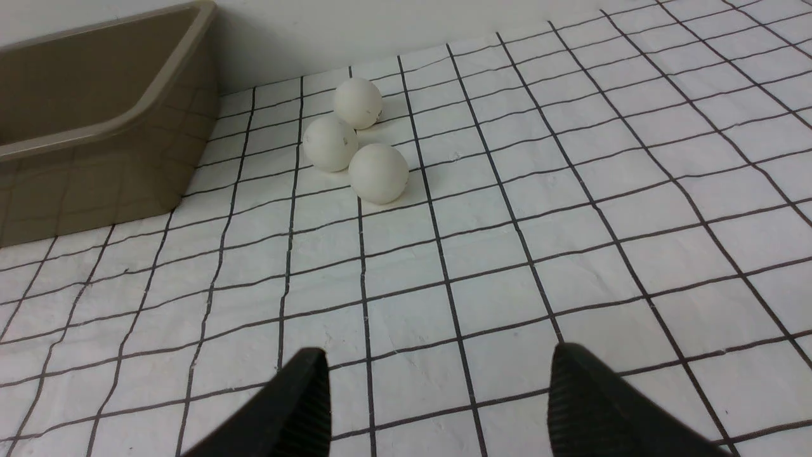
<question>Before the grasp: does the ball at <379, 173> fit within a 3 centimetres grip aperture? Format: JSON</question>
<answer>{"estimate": false}</answer>
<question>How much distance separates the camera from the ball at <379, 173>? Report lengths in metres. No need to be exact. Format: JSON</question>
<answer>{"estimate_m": 0.38}</answer>
